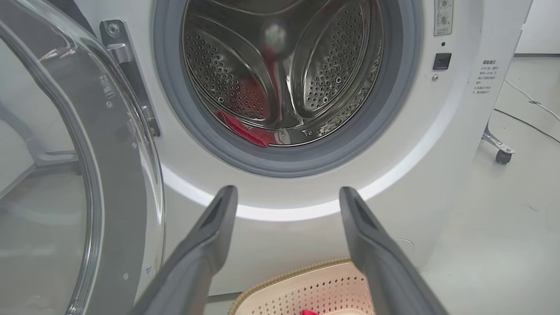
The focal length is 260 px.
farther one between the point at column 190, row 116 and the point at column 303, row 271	point at column 303, row 271
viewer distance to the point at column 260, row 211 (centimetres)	40.6
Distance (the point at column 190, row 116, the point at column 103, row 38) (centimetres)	11.6
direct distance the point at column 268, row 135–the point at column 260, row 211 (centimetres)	12.4
